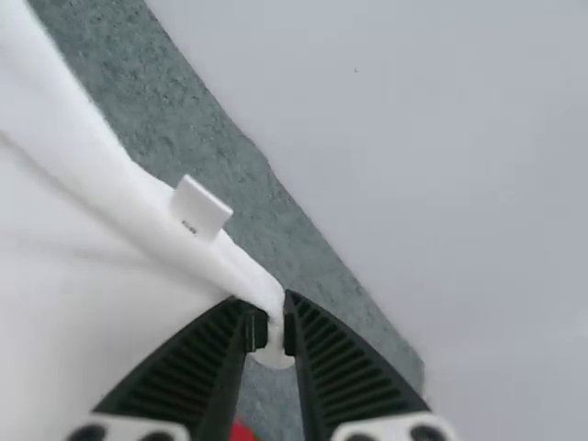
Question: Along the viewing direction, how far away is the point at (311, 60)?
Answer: 37 cm.

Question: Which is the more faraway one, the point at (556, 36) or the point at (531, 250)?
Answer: The point at (531, 250).

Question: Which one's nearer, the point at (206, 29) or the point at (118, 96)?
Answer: The point at (118, 96).

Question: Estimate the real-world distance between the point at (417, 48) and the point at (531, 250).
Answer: 26 cm.

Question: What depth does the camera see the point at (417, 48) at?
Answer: 35 cm.

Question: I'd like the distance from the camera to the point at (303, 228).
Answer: 43 cm.

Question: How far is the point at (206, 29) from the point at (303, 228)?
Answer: 21 cm.

